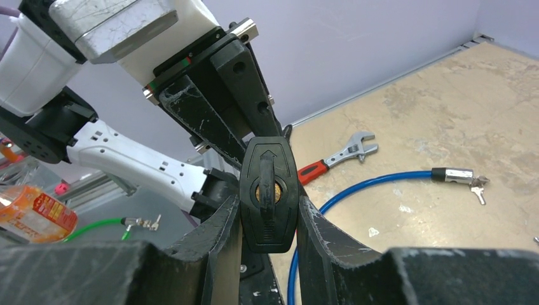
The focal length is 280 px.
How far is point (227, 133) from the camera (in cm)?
17.9
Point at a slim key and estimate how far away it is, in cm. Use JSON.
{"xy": [476, 190], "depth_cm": 45.2}
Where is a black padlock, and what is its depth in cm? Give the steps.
Location: (268, 178)
Endpoints: (269, 136), (269, 252)
Size in pixels = 252 - 136 = 116 px
True size ≈ 5.6 cm
Depth = focal length · true size / size in pixels = 280 · 5.6 / 116 = 13.5 cm
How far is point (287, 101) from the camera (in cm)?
73.9
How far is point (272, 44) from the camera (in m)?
0.64
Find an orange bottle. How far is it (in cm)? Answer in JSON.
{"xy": [36, 217], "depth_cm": 60.6}
